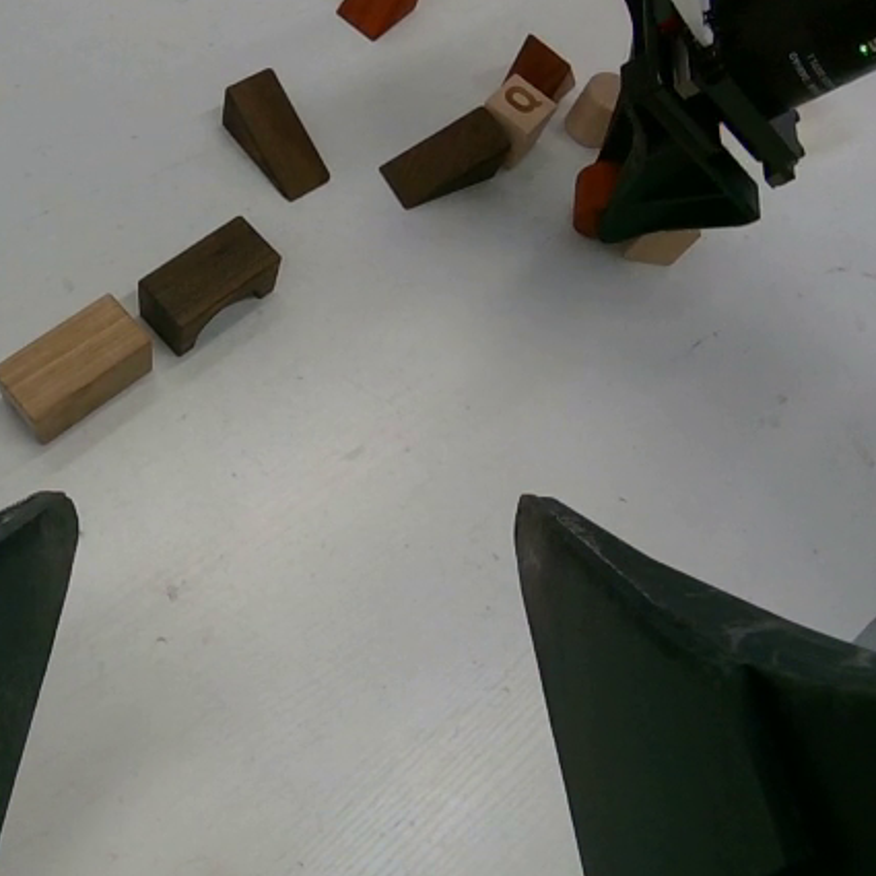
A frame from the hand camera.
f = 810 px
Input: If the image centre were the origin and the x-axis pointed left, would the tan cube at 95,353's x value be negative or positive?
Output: Positive
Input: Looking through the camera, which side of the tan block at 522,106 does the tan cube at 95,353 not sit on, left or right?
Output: Right
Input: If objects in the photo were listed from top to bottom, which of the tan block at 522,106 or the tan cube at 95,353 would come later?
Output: The tan cube
